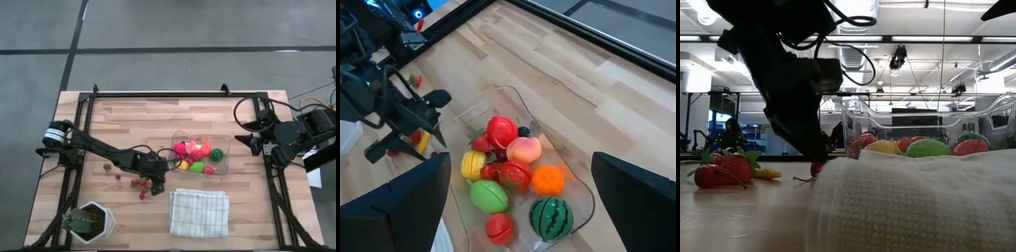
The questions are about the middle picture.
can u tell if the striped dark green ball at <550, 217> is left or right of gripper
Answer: right
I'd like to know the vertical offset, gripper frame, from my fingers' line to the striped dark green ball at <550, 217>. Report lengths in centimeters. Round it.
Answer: 17 down
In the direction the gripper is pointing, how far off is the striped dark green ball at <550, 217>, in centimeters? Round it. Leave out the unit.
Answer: 15
